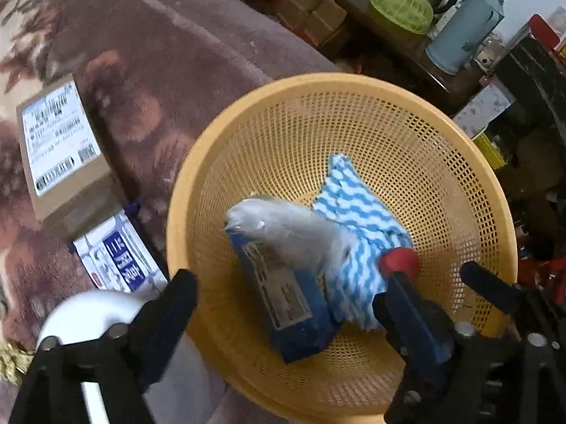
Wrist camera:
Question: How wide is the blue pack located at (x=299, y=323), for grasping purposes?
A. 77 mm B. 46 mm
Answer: B

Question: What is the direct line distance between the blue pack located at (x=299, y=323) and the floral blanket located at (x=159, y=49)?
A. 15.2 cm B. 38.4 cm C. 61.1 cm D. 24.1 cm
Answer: B

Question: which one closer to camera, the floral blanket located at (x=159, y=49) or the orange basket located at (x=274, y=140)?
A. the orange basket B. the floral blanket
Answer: A

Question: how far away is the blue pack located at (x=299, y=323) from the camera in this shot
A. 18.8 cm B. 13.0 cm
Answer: A

